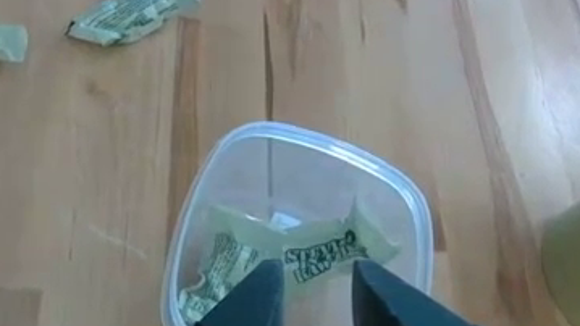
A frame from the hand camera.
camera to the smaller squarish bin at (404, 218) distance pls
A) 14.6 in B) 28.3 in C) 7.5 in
C
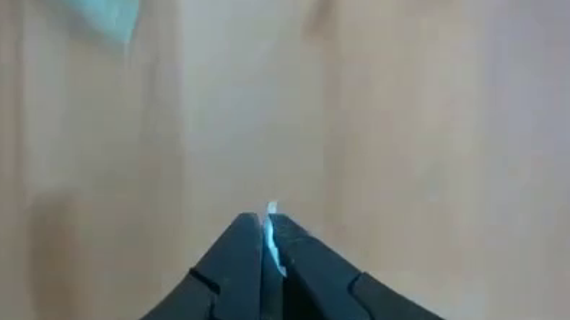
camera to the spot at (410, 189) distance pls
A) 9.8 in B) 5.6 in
B
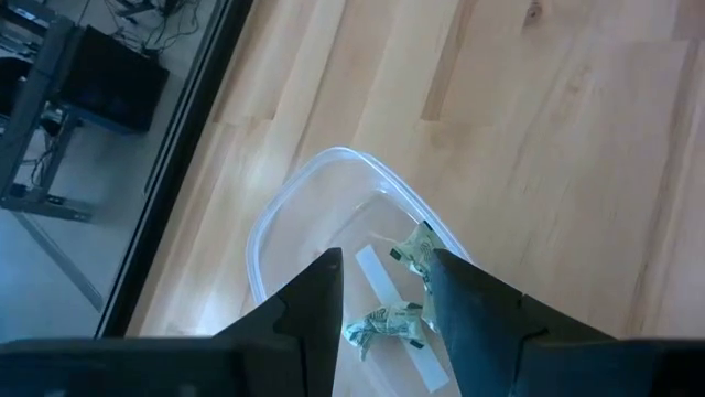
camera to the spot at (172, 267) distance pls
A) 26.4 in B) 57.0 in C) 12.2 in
C
